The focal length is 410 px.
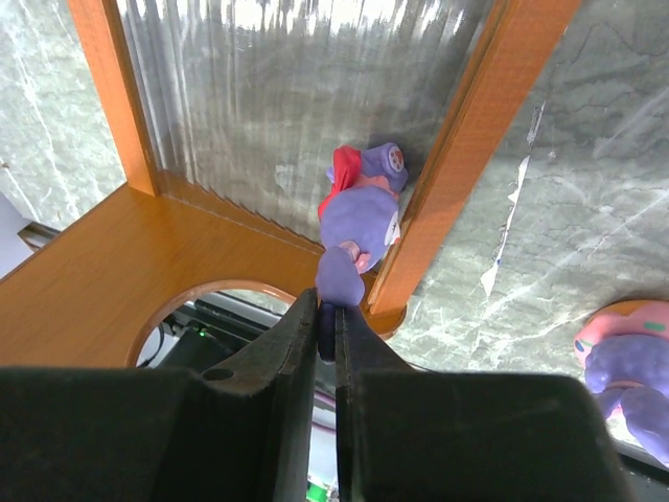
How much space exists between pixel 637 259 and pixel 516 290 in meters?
0.055

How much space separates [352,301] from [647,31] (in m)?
0.115

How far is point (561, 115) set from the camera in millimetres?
141

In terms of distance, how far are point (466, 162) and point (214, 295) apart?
0.303 meters

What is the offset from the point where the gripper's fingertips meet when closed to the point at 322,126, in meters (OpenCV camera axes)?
(-0.004, -0.075, 0.040)

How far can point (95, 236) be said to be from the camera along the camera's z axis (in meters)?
0.227

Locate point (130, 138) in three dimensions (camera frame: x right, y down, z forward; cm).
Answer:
(-11.5, -6.0, 22.2)

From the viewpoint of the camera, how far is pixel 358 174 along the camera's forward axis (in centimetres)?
16.4

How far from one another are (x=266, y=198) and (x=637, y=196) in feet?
0.591

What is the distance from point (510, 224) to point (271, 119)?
12.2 cm

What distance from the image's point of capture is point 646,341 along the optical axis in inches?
6.19

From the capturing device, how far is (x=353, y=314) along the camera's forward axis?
119mm

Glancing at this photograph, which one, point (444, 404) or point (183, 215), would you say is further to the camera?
point (183, 215)

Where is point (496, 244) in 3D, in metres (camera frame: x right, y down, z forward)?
(0.073, -0.002, 0.194)

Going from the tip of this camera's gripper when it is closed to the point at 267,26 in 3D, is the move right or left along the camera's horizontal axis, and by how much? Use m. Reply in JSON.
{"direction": "left", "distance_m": 0.025}

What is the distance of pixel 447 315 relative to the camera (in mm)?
247

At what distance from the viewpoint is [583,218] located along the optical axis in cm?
16.5

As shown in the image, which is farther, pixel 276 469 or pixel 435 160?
pixel 435 160

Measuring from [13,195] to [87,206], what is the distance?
0.459 feet

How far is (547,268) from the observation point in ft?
0.623

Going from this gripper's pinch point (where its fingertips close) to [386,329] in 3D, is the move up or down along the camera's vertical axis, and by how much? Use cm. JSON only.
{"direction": "down", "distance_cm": 2.6}

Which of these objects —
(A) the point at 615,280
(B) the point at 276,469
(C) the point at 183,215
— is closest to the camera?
(B) the point at 276,469

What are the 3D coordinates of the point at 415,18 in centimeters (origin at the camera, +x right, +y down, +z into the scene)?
(2.5, -7.9, 14.0)

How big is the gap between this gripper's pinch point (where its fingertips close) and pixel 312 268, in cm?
9.5

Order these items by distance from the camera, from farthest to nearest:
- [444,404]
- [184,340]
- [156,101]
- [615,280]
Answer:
[184,340], [156,101], [615,280], [444,404]

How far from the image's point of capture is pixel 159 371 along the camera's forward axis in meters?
0.039

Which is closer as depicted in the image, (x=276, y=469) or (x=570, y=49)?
(x=276, y=469)
